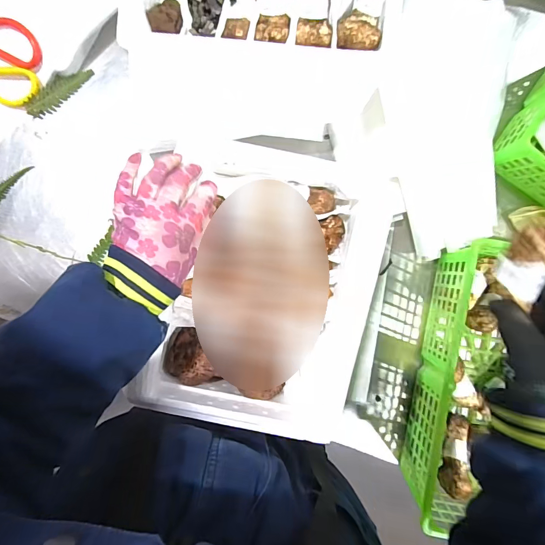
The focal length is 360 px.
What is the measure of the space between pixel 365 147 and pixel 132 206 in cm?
33.3

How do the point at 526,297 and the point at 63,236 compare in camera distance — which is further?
the point at 63,236

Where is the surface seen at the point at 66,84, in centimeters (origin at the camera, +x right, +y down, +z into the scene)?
(-28.5, -25.9, 46.6)

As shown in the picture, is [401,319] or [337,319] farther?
[401,319]

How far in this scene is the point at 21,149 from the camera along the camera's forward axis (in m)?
0.469

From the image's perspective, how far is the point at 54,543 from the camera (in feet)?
0.554

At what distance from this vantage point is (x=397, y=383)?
52.7 cm

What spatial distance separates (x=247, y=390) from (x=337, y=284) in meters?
0.162

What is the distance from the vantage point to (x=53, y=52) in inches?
17.55

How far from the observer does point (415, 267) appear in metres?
0.523

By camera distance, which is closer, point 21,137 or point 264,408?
point 264,408

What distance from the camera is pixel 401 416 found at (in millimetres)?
530

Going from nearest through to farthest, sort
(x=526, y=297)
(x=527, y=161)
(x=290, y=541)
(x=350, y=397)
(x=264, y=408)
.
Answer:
(x=290, y=541) → (x=526, y=297) → (x=264, y=408) → (x=527, y=161) → (x=350, y=397)

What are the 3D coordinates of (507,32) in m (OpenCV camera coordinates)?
(0.320, -0.329, 0.490)

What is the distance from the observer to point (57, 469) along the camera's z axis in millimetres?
261

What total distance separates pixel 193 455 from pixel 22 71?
51.4 centimetres

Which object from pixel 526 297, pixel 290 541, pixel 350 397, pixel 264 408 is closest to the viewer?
pixel 290 541

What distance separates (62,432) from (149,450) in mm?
100

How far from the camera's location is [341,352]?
1.386ft

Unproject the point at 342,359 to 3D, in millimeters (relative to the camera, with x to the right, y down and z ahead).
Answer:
(79, 99, 421)

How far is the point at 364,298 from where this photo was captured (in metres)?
0.411

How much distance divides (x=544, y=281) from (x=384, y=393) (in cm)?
27.1

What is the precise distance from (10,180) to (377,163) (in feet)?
1.664
